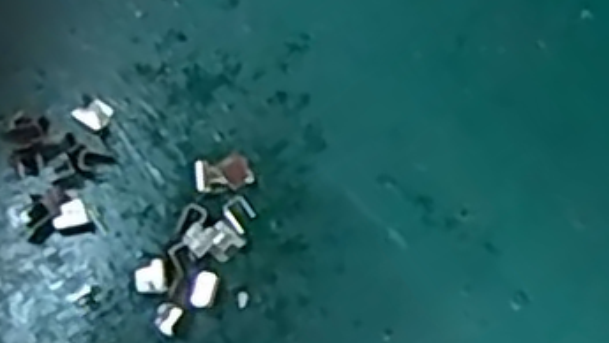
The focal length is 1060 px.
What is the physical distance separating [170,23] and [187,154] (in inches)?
0.94

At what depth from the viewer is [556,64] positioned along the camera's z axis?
183 mm

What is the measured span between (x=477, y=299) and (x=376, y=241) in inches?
0.74

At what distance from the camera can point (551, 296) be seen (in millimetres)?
172

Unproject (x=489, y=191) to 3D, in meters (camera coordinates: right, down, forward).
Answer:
(0.031, 0.003, 0.177)

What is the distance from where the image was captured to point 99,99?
0.588ft

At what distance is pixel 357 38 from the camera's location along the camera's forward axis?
184mm

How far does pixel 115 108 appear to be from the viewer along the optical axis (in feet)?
0.59

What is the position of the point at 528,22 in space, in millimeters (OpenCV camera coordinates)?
(39, -26, 185)

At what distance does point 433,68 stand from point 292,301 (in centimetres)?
4.7

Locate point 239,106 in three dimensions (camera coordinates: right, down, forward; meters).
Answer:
(-0.011, -0.011, 0.180)

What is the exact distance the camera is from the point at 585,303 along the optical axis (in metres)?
0.17

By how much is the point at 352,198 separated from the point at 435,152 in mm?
16

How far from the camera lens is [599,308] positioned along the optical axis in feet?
0.56

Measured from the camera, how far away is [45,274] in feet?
0.56

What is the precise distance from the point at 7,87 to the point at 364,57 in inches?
2.41

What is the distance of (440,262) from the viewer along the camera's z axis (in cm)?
17.4

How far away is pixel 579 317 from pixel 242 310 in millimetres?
55
